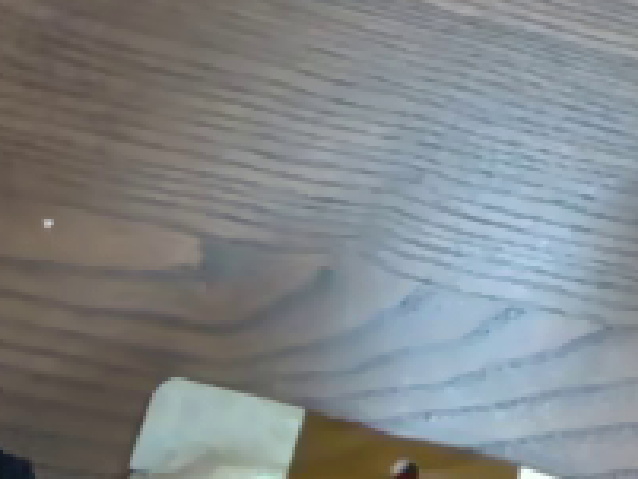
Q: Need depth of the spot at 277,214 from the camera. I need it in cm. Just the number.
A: 32.6
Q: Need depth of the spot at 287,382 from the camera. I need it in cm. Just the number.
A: 32.5
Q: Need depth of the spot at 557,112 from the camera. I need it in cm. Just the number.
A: 33.4
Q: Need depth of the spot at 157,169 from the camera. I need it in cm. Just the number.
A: 32.4
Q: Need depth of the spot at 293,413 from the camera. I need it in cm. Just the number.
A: 32.2
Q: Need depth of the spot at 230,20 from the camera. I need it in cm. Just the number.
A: 32.6
